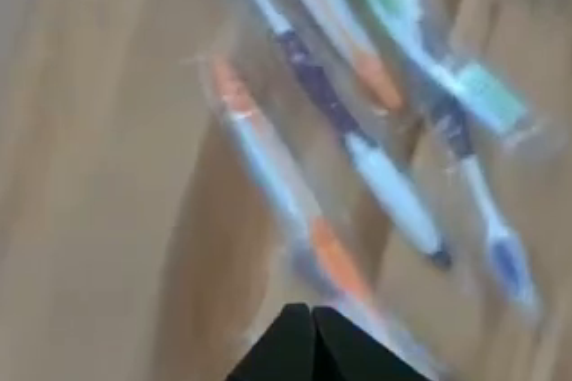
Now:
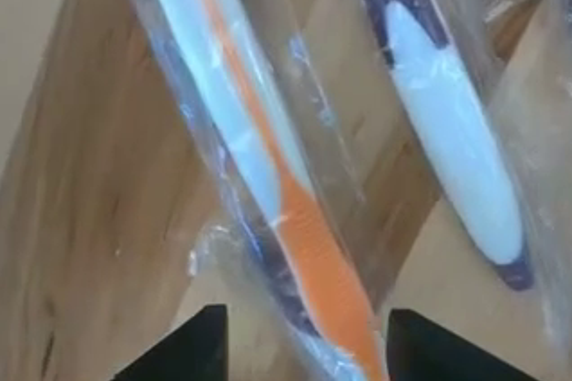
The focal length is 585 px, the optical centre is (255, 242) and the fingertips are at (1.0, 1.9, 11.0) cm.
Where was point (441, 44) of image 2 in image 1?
[374, 146]
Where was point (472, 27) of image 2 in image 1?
[390, 139]
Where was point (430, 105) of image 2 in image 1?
[375, 177]
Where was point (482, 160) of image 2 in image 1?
[407, 200]
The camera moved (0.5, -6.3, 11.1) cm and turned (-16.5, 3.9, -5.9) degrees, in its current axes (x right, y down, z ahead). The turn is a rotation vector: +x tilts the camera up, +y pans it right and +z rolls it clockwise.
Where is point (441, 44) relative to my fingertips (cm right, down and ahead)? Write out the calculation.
In image 1: (374, 146)
Lens distortion: small
Without the rotation = (374, 146) rotated by (16.5, -3.9, 5.9) degrees = (361, -26)
Shift in x = 361 - 441 = -80 px
Pixels from centre = 361 - 255 = 106 px
Depth = (focal length * move right - pixels from centre * move ahead) / shift = (585 * 0.5 - 106 * 11.1) / (-80) = (292.5 - 1176.6) / (-80) = -884.1 / (-80) = 11.1 cm
Right of the camera = (x - centre x) * depth / focal length = (441 - 255) * 11.1 / 585 = 3.5 cm
Down from the camera = (y - centre y) * depth / focal length = (44 - 242) * 11.1 / 585 = -3.8 cm
Offset = (right, down, depth) - fingertips = (3.5, -3.8, 11.1) - (1.0, 1.9, 11.0) = (2.5, -5.7, 0.1) cm
Is that point where the fingertips would close? no
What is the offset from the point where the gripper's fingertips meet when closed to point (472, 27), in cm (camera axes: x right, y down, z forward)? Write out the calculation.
In image 1: (390, 139)
Lens distortion: small
Without the rotation = (390, 139) rotated by (16.5, -3.9, 5.9) degrees = (379, -32)
Shift in x = 379 - 472 = -93 px
Pixels from centre = 379 - 255 = 124 px
Depth = (focal length * move right - pixels from centre * move ahead) / shift = (585 * 0.5 - 124 * 11.1) / (-93) = (292.5 - 1376.4) / (-93) = -1083.9 / (-93) = 11.7 cm
Right of the camera = (x - centre x) * depth / focal length = (472 - 255) * 11.7 / 585 = 4.3 cm
Down from the camera = (y - centre y) * depth / focal length = (27 - 242) * 11.7 / 585 = -4.3 cm
Offset = (right, down, depth) - fingertips = (4.3, -4.3, 11.7) - (1.0, 1.9, 11.0) = (3.3, -6.2, 0.7) cm
Is that point where the fingertips would close? no
